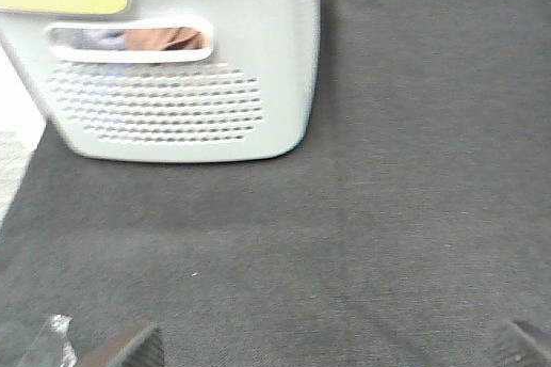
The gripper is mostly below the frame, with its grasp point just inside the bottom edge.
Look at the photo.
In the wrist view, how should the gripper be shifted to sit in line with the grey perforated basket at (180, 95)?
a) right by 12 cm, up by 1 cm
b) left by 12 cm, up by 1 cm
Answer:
b
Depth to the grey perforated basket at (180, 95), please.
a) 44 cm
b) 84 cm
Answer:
a
